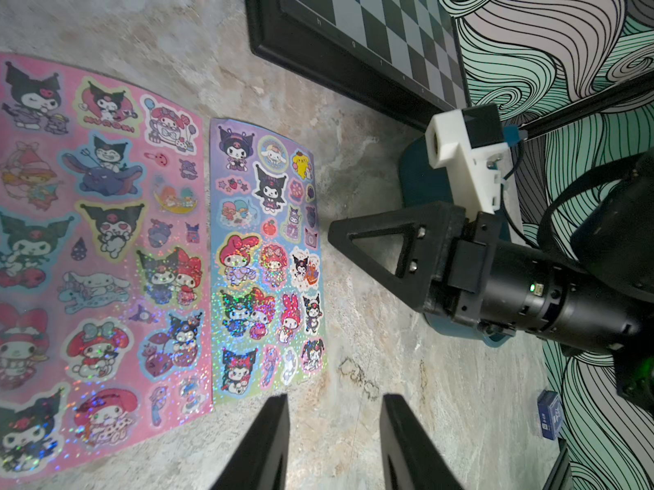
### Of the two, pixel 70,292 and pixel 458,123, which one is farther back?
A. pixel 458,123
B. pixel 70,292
A

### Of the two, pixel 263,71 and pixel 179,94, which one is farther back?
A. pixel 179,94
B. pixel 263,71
B

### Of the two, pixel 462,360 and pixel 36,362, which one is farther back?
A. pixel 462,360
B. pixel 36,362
A

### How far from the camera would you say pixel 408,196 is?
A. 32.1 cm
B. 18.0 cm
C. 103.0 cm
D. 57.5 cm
A

